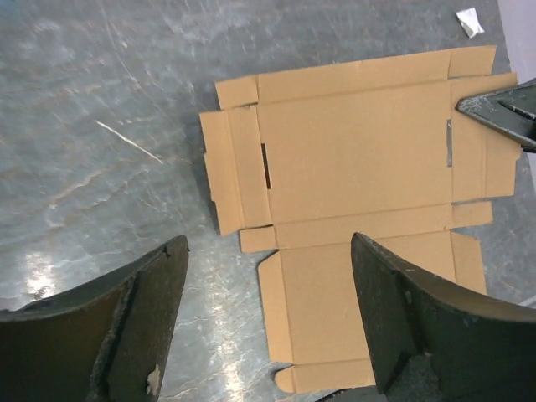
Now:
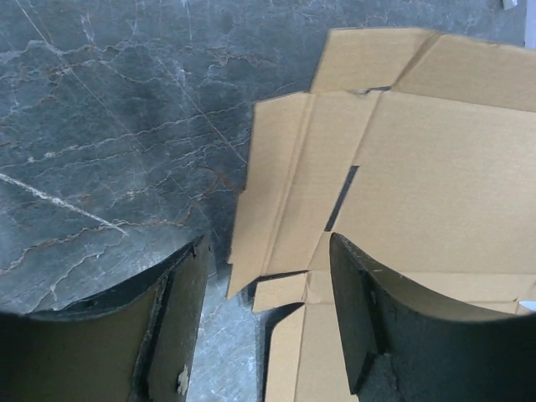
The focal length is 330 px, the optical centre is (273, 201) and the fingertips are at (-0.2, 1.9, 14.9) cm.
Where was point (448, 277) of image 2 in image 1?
[374, 217]
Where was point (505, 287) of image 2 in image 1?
[429, 218]
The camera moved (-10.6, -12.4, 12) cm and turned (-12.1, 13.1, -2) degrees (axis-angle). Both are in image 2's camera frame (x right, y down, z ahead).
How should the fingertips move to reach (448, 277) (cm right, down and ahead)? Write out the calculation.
Match in image 1: (374, 217)
Lens distortion: small
Without the rotation = (374, 217) rotated by (12.1, -13.1, 2) degrees = (297, 149)
Parallax in x = 297 − 448 = -151 px
Pixels from centre = 297 − 273 = 24 px
Depth = (focal length × move right − pixels from centre × move ahead) ÷ parallax = (330 × (-10.6) − 24 × 12) ÷ (-151) = (-3498 − 288) ÷ (-151) = -3786 ÷ (-151) = 25.1 cm
Right of the camera ≈ 13.5 cm
Down from the camera ≈ 5.8 cm
Offset = (right, down, depth) − fingertips = (13.5, 5.8, 25.1) − (-0.2, 1.9, 14.9) = (13.7, 3.9, 10.2) cm
Between the fingers? no
